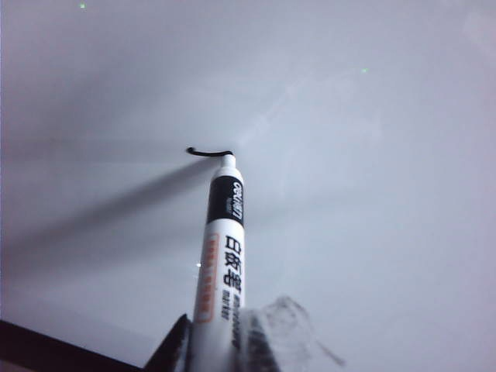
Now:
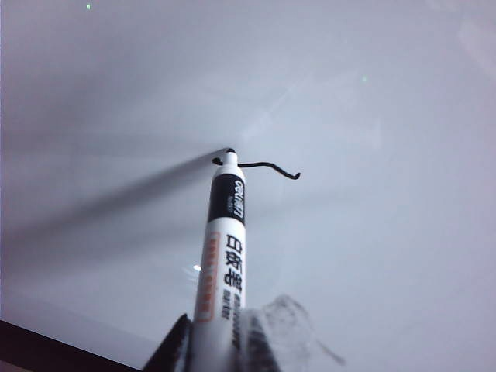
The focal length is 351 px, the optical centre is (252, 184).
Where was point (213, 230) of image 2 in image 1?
moved
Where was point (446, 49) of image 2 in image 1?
[403, 21]
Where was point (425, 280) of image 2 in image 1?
[403, 266]
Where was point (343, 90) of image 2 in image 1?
[302, 69]
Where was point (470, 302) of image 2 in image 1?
[452, 287]
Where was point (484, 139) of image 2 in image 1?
[450, 115]
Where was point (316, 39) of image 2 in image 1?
[269, 15]
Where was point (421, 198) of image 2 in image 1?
[391, 180]
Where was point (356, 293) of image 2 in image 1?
[337, 281]
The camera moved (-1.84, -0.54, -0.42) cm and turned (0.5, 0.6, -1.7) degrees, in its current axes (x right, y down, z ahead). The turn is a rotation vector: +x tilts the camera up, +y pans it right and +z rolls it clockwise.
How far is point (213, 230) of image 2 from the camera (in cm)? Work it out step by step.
Same point in image 1: it moved, so can't triangulate
Depth by eye ≈ 12.5 cm
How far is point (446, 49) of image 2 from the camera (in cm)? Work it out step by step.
Same point in image 1: (403, 21)
Lens distortion: small
With the camera's turn undone = (403, 21) rotated by (-0.5, -0.6, 1.7) degrees = (403, 30)
Parallax in x = 403 − 446 = -43 px
Pixels from centre = 403 − 252 = 151 px
Depth = (focal length × move right − pixels from centre × move ahead) / parallax = (351 × (-1.84) − 151 × (-0.42)) / (-43) = (-645.84 − (-63.42)) / (-43) = -582.42 / (-43) = 13.5 cm
